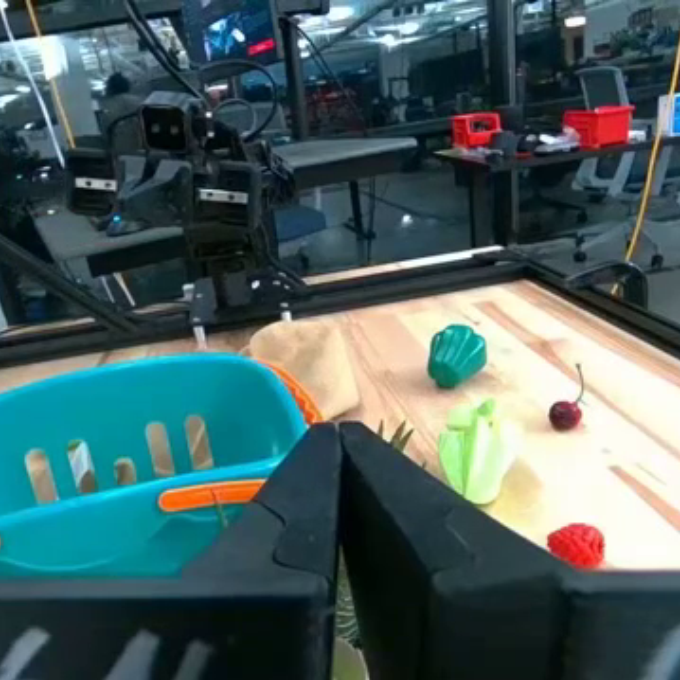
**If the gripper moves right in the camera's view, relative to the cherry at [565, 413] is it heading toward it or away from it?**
toward it

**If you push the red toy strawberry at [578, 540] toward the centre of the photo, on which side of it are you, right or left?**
right

